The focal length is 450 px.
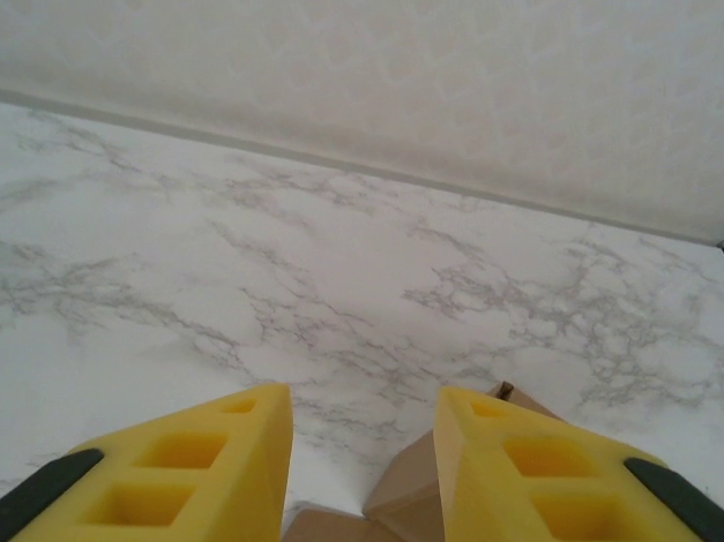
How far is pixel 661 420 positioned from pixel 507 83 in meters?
0.384

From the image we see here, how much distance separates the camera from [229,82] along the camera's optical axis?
47.3 centimetres

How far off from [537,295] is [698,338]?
0.225 metres

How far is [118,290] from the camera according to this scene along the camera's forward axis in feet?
1.181

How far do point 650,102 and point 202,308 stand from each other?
1.751 feet

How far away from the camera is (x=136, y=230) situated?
39.8 centimetres

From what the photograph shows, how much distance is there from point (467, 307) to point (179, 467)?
0.413 meters

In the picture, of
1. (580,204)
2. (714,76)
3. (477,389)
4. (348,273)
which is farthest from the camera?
(580,204)

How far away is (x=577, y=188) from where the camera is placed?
24.62 inches

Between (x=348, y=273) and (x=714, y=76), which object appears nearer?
(x=348, y=273)

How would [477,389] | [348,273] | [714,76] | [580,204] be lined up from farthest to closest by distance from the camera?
1. [580,204]
2. [714,76]
3. [348,273]
4. [477,389]

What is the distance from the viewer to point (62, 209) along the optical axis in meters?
0.388

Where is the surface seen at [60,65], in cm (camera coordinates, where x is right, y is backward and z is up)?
(-30.5, -45.1, 20.9)

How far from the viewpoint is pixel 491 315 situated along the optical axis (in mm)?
467

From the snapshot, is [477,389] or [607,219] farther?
[607,219]

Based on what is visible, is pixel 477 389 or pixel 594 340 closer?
pixel 477 389

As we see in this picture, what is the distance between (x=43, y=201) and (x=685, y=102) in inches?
26.58

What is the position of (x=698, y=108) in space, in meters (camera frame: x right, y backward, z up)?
(0.394, -0.523, 0.190)

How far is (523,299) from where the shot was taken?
49.5 centimetres

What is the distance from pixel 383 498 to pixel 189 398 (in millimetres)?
154

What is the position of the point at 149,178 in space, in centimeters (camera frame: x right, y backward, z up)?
(-20.7, -43.7, 9.1)

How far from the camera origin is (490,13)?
0.424 m

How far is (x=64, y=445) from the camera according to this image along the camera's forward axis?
28.7 cm
